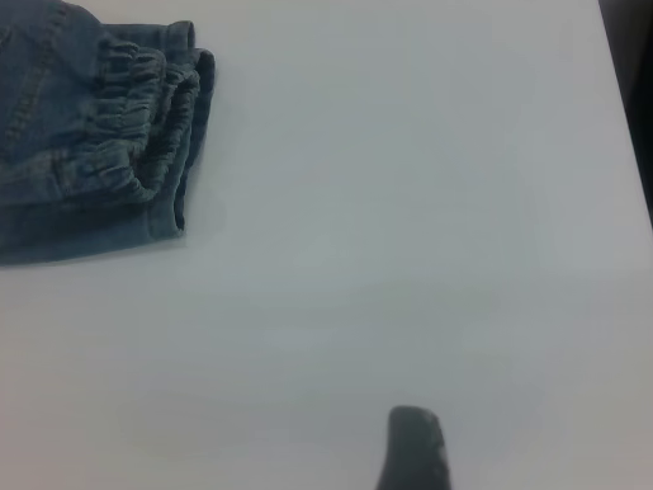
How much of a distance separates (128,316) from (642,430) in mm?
296

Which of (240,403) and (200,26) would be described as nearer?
(240,403)

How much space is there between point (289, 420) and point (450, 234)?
0.514 ft

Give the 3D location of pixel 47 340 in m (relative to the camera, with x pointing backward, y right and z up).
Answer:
(-0.458, -0.165, -0.057)

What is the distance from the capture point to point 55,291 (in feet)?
1.566

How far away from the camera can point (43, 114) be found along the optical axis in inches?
19.93

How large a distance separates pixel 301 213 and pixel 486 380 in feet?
0.523

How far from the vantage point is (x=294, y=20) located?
608mm

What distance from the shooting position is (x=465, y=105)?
0.548m

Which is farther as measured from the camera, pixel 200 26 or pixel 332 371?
pixel 200 26

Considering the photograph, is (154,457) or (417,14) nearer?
(154,457)

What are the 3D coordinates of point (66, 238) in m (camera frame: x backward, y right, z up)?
(-0.486, -0.163, 0.004)

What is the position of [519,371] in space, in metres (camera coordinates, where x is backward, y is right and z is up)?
(-0.434, 0.108, -0.071)

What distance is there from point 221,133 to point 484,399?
0.852ft

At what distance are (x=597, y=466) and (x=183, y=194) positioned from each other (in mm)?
296

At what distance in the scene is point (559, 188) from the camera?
50.4 centimetres

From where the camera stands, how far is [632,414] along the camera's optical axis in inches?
16.42

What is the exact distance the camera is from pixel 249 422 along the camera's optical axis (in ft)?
1.393

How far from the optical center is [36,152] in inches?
19.43

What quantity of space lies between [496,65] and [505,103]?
38mm

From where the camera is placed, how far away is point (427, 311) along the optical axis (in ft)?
1.501
